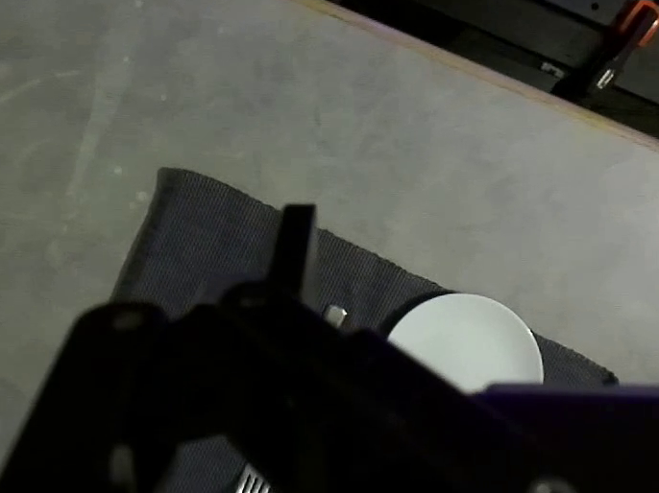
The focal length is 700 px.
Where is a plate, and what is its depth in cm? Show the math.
Position in the image: (462, 334)
Opposite edges: (419, 304), (532, 383)
Apparent span = √((532 − 419)² + (383 − 304)²) = 138 px
True span ≈ 11.8 cm
Depth = focal length × true span / apparent span = 700 × 11.8 / 138 = 59.9 cm
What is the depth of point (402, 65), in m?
0.603
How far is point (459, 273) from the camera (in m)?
0.604
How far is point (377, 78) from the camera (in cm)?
60.1
